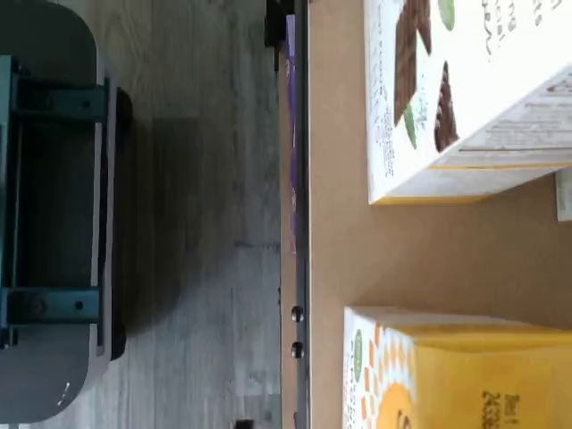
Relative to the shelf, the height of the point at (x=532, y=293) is 0 millimetres.
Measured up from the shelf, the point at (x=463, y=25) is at 142 millimetres.
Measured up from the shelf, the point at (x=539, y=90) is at 168 millimetres.
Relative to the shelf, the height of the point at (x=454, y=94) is 133 millimetres.
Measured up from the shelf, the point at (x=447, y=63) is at 130 millimetres.
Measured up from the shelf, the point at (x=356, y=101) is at 0 millimetres.
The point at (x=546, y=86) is 171 millimetres above the shelf.
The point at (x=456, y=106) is 133 millimetres above the shelf.
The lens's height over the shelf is 267 millimetres.
